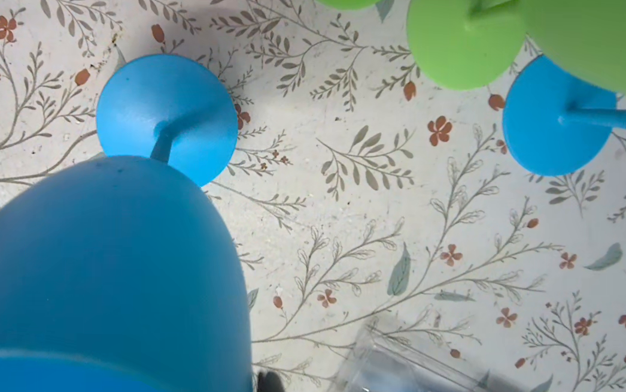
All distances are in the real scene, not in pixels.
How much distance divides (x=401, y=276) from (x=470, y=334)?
67 mm

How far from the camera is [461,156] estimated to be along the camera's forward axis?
275 mm

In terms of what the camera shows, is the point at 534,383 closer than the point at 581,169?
No

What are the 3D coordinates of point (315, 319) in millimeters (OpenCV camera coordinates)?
(-1, 77, 281)

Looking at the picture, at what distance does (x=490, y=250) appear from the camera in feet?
0.97

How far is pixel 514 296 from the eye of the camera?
0.31 metres

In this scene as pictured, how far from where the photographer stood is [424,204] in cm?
27.8

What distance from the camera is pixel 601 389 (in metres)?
0.34

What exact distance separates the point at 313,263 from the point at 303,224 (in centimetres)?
2.6

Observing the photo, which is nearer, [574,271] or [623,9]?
[623,9]

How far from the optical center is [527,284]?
308 millimetres

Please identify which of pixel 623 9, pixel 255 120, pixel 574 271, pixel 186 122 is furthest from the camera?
pixel 574 271

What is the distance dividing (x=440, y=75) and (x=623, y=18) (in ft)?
0.44

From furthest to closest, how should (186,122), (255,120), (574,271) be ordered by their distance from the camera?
(574,271) → (255,120) → (186,122)

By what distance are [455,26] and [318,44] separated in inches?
3.29

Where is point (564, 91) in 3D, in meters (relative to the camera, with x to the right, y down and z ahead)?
(0.155, -0.063, 0.275)

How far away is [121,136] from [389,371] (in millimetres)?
225

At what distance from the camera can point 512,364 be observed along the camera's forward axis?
0.32m

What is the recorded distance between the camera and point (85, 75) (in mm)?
213

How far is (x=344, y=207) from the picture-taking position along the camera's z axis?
0.27 meters

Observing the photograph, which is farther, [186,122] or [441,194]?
[441,194]

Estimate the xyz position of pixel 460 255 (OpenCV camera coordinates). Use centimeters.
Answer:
(9.6, 3.6, 29.2)

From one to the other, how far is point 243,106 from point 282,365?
0.17m
